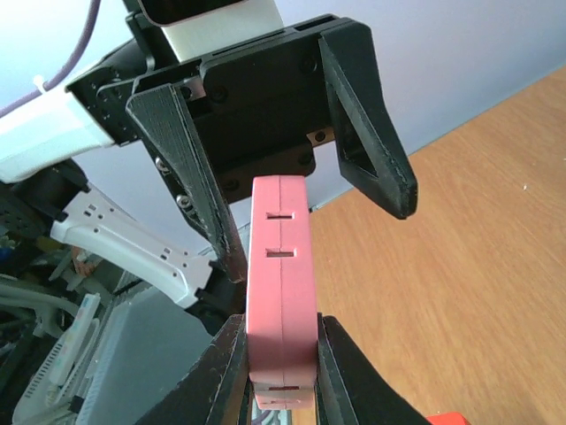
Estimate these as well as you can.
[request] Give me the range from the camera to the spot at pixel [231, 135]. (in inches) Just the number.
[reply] 6
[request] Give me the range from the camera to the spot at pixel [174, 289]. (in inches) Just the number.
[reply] 18
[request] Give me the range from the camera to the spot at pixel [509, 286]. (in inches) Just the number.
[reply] 15
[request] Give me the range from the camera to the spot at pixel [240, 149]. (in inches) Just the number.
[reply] 7
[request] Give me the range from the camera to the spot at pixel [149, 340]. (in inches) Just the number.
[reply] 30
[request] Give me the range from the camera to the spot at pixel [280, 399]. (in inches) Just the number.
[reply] 4
